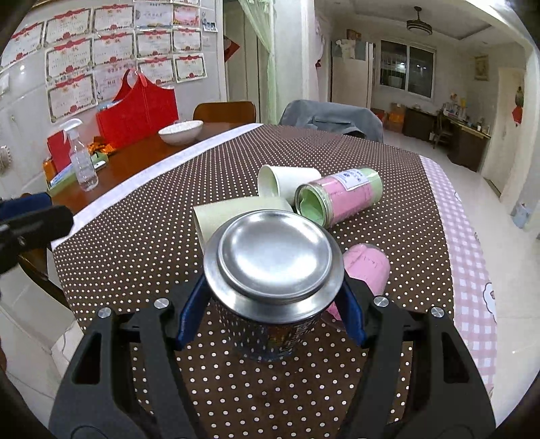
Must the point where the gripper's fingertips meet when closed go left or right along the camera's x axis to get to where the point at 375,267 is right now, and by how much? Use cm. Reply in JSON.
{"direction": "right", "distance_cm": 9.0}

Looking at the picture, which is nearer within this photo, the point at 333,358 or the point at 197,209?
the point at 333,358

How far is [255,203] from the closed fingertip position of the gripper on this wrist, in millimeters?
105

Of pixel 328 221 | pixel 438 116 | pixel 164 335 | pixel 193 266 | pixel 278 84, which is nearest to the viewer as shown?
pixel 164 335

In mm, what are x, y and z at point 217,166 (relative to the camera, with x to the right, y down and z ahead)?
(-126, -96, 470)

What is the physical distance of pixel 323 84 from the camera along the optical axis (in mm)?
2760

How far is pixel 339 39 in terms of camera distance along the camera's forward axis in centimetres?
269.0

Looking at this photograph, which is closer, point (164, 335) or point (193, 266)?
point (164, 335)

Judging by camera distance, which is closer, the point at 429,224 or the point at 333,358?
the point at 333,358

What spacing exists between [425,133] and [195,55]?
4.449 meters

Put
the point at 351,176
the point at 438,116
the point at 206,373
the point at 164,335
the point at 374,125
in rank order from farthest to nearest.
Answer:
the point at 438,116
the point at 374,125
the point at 351,176
the point at 206,373
the point at 164,335

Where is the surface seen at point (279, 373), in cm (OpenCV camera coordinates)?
(0.7, 14.1, 13.6)

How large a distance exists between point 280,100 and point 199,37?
4.403ft

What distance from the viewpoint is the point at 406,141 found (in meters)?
3.190

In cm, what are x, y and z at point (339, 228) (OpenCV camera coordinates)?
(9.8, 2.9, 28.8)

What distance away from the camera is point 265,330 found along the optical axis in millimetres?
74

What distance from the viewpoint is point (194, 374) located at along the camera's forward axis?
0.426 feet

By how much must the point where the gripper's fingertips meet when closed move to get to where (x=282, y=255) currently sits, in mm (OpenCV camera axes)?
(3, -17, -44)

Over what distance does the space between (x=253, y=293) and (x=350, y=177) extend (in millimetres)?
248

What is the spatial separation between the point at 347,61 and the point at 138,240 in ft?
12.929

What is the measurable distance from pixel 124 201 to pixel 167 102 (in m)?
0.752

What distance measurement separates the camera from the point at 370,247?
0.611 ft

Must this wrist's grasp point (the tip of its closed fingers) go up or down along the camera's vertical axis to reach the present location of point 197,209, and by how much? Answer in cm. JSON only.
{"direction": "up", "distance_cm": 3.5}

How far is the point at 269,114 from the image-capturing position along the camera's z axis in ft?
7.683

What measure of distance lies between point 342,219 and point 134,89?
3.181ft

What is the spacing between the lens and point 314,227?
0.100 metres

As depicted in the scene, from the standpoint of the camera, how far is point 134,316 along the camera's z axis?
0.065 metres
